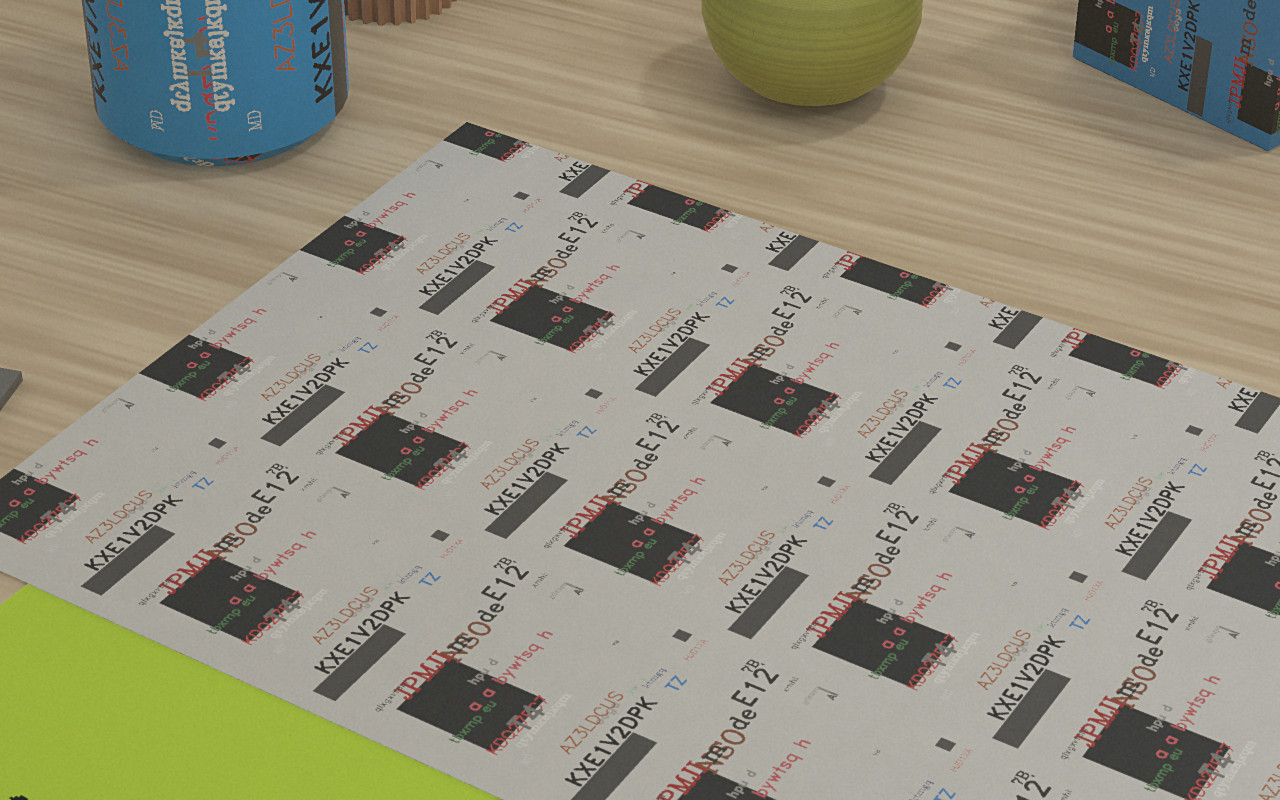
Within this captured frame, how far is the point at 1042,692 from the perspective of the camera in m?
0.613

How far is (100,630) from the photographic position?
62.8 cm

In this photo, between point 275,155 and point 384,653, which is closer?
point 384,653

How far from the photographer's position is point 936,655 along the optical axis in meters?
0.623

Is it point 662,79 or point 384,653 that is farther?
point 662,79

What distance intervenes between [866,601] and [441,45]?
0.263 meters

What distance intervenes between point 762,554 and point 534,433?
0.068 m

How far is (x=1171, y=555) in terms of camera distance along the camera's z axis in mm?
650

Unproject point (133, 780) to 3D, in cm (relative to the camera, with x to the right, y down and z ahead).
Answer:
(-10.2, 7.6, 59.1)

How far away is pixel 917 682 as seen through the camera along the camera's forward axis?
0.616 metres

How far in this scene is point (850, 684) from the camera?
0.615 meters

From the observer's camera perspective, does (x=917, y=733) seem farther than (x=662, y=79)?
No

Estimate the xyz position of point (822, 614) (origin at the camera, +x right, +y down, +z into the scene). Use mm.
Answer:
(39, 46, 633)

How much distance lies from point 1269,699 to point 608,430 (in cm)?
16.6

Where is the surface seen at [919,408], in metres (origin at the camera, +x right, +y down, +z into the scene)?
(0.066, 0.002, 0.693)

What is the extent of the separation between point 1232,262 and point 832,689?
0.195 m

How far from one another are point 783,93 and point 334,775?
26.9cm

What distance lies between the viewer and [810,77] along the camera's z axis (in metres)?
0.779

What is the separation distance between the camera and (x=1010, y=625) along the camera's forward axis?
63.0cm

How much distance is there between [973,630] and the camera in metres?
0.629

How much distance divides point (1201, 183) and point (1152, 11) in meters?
0.054
